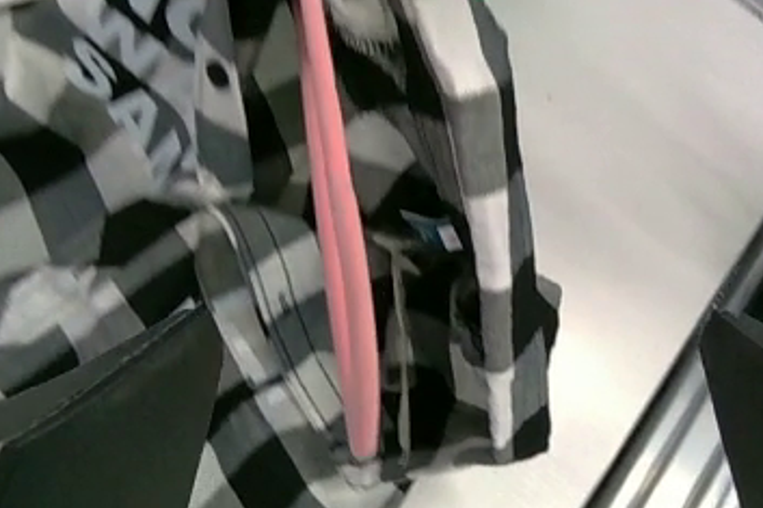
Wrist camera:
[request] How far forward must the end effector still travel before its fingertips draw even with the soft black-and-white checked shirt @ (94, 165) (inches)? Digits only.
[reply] 9.5
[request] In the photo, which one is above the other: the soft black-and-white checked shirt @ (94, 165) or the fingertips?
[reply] the soft black-and-white checked shirt @ (94, 165)
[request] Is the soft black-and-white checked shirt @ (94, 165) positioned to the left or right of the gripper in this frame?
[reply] left
